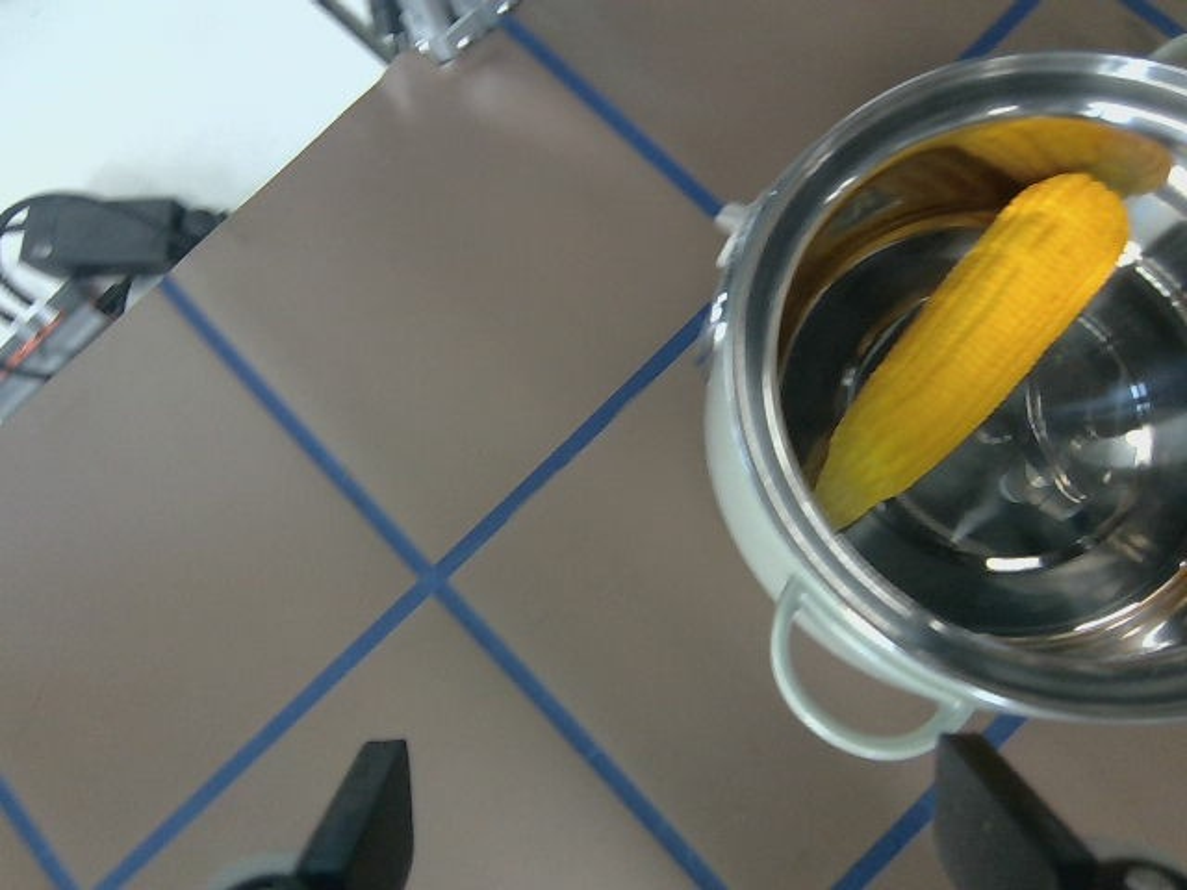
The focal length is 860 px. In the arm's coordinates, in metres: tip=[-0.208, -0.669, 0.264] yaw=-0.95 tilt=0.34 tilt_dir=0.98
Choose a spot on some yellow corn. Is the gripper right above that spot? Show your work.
Yellow corn: at (1048, 251)
Where the gripper would land: (692, 678)
Offset right in the image ≈ 0.147 m
Offset up in the image ≈ 0.166 m
Image right, in the arm's axes = (cos(yaw), sin(yaw)) = (cos(-0.95), sin(-0.95)) = (0.582, -0.813)
Image up, in the arm's axes = (-sin(yaw), cos(yaw)) = (0.813, 0.582)
Move = offset right × image right + offset up × image up = 0.147 × (0.582, -0.813) + 0.166 × (0.813, 0.582) = (0.221, -0.023) m
Target = tip + move = (-0.208, -0.669) + (0.221, -0.023) = (0.013, -0.692) m
Length of the move = √(0.221² + (-0.023)²) = 0.222 m
Lined up (within 0.02 m)? 0.222 ≥ 0.02, so no
